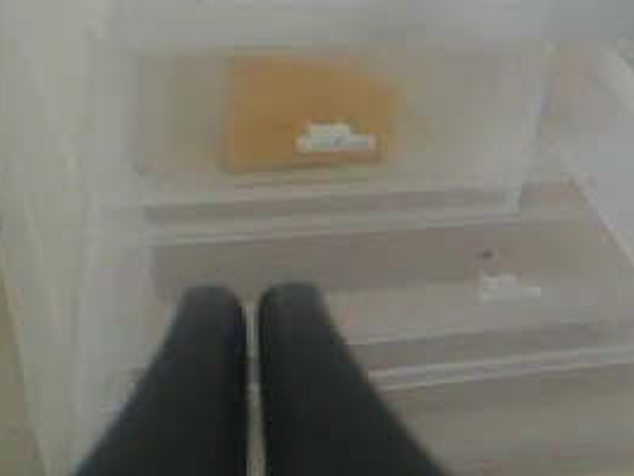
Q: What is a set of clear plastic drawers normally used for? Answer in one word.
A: Storage
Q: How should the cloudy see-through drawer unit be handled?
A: Pull gently, without forcing it.
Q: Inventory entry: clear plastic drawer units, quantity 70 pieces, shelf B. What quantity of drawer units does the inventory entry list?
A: 70 pieces
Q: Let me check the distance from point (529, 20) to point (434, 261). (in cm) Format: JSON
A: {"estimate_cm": 11.4}
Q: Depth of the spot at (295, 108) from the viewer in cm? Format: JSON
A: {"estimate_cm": 43.5}
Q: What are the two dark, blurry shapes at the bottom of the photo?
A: They are the fingers of the gripper.
